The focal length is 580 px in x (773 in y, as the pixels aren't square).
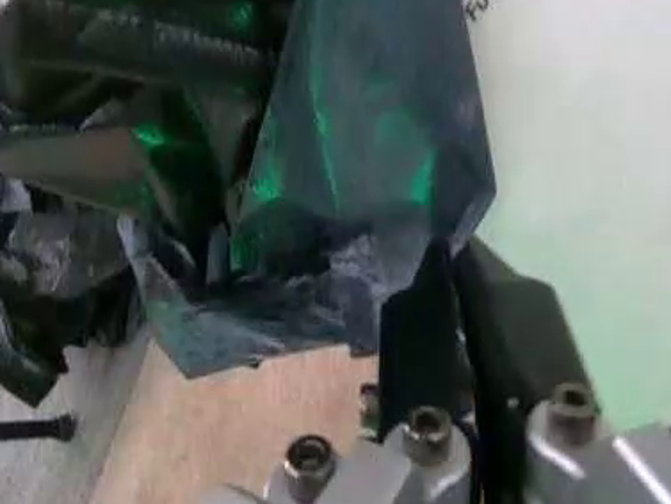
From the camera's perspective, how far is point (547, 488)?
81 millimetres

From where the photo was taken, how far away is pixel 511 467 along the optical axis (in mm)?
92

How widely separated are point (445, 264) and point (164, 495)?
638 mm

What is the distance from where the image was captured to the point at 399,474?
0.247 feet

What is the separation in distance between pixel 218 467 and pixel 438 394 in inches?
23.42

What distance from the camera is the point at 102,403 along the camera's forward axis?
86.7cm

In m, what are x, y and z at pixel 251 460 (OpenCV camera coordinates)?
(-0.086, 0.164, 0.614)

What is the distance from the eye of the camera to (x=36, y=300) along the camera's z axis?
83.7 centimetres

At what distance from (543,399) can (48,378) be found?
35.20 inches

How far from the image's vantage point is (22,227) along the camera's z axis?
87.1 cm

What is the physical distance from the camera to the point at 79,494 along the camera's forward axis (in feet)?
2.709

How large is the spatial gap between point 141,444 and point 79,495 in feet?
0.457

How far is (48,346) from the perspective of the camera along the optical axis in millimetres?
864

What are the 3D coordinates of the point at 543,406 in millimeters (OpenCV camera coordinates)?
(32, 18, 87)

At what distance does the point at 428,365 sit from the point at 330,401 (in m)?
0.484

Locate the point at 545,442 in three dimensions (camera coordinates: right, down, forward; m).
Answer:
(0.031, 0.021, 0.082)

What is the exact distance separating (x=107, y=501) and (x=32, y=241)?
0.298 m

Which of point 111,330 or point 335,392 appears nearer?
point 335,392

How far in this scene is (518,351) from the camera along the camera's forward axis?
99mm
